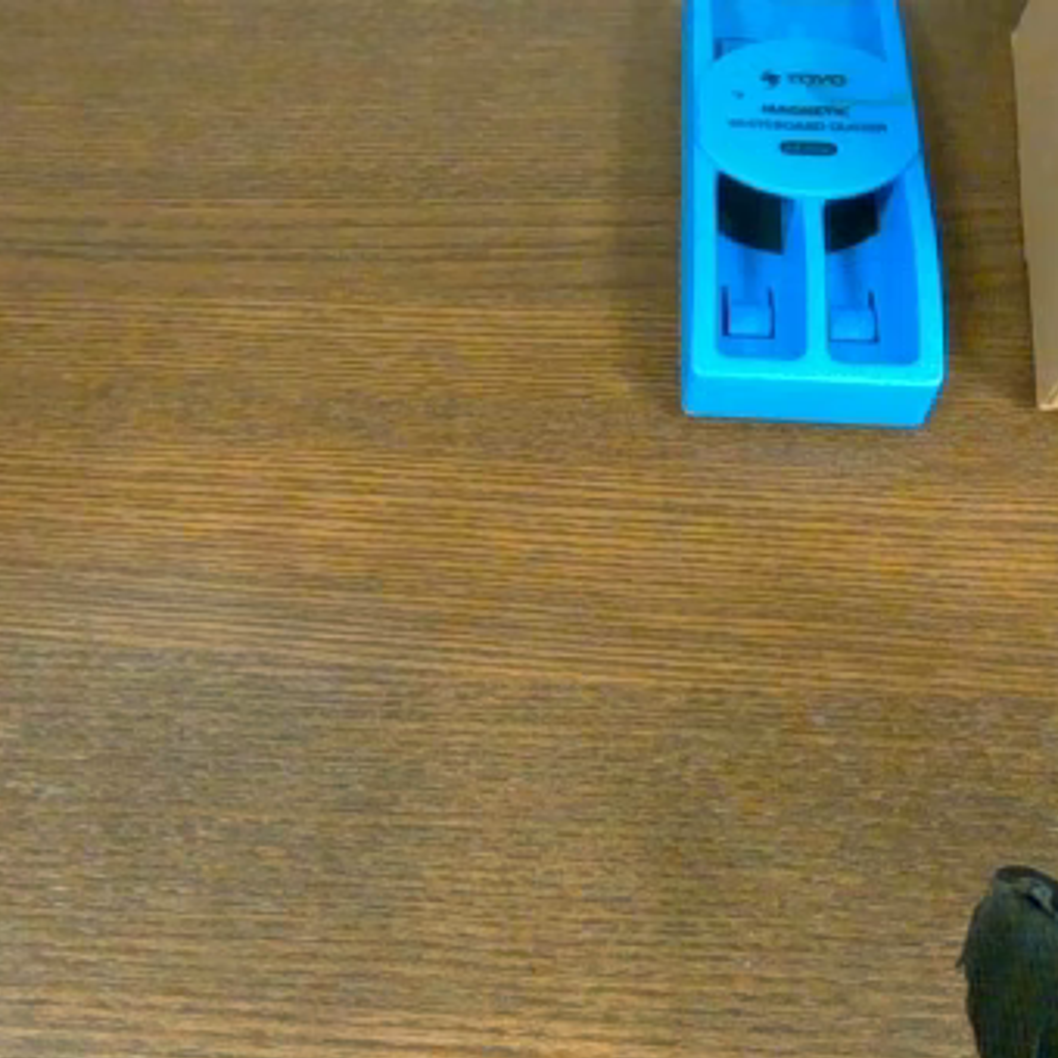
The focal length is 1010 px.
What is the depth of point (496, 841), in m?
0.186
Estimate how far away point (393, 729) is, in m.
0.198
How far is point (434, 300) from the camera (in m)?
0.250
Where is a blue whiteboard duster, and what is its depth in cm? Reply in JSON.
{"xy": [810, 234], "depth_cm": 22.2}
